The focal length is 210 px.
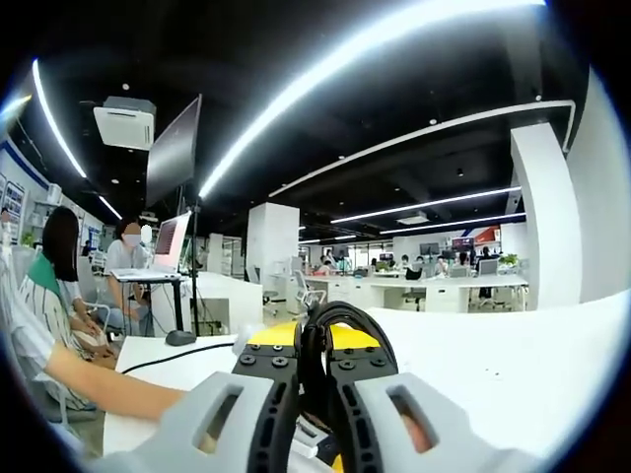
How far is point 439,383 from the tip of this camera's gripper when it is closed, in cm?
36.5

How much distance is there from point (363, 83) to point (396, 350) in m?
2.361

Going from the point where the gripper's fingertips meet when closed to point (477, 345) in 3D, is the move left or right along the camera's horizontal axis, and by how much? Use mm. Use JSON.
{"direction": "right", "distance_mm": 449}

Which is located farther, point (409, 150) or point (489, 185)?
point (489, 185)

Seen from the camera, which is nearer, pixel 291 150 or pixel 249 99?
pixel 249 99

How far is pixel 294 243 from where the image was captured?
5027 mm

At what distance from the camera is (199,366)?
1.167 feet

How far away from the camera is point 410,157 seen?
2.972 meters

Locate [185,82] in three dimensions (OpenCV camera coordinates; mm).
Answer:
(-1486, -1782, 1568)

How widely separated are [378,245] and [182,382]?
5084 mm

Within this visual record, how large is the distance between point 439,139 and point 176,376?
340.8 centimetres

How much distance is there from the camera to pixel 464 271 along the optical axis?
116.48 inches

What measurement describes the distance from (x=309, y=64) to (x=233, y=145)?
1691 mm

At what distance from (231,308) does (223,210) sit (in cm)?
367.6

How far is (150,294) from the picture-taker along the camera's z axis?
54.73 inches

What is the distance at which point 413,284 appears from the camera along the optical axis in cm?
230.8

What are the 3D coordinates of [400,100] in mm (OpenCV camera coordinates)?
(1010, -1583, 1899)

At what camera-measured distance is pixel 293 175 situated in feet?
12.937

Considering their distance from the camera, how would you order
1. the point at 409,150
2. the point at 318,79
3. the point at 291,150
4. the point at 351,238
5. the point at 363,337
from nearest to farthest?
the point at 363,337, the point at 318,79, the point at 409,150, the point at 291,150, the point at 351,238

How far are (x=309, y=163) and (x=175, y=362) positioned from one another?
3.516 m

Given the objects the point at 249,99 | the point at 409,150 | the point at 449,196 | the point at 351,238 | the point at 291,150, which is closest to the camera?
the point at 249,99

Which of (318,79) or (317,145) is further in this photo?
(317,145)

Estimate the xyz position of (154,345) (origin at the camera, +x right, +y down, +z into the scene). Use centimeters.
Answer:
(-43.7, 30.0, 38.3)

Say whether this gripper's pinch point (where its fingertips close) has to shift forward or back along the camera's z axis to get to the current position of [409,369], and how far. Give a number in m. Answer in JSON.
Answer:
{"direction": "forward", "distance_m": 0.241}

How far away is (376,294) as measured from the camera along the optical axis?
272.1 cm

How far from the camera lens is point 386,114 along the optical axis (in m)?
2.183

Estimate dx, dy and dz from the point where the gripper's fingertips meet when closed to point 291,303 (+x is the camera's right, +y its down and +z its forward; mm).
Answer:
(-444, 1226, 3685)
